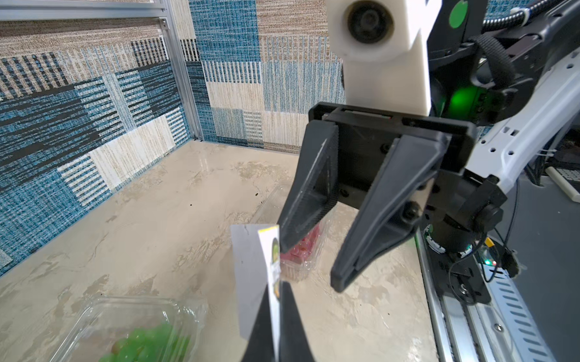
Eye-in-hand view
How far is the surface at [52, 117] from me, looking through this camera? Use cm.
43.5cm

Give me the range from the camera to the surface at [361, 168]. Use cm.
15.5cm

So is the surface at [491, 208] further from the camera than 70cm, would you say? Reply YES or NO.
NO

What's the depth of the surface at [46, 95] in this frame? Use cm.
41.9cm

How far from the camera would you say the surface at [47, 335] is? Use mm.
304mm

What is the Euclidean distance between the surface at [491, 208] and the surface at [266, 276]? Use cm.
34.2cm

